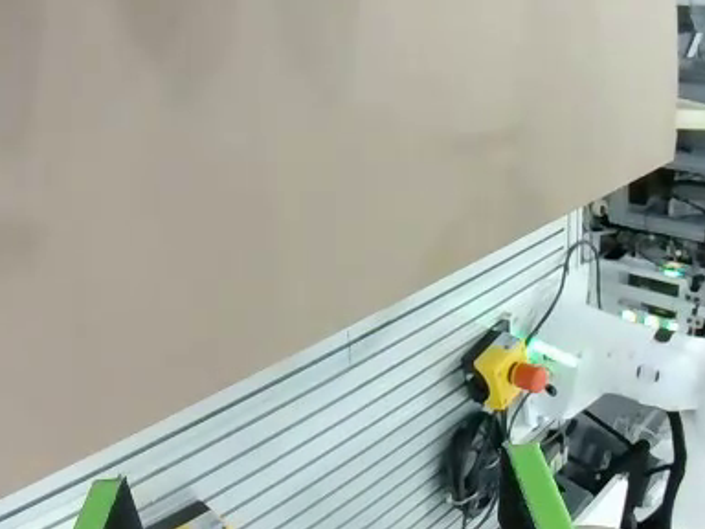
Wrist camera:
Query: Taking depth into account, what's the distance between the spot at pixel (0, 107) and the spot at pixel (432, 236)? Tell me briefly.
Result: About 14.5 inches apart.
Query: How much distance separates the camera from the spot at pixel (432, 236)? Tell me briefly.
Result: Around 22.4 inches.
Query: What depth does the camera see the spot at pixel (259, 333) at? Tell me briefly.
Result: The depth is 18.0 inches.
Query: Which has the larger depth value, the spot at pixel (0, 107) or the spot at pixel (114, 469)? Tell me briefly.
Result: The spot at pixel (114, 469) is the more distant one.
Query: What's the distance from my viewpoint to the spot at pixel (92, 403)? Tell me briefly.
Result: 14.7 inches, roughly.
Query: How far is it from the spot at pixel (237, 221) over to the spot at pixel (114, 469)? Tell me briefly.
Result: I'd say 11.1 inches.
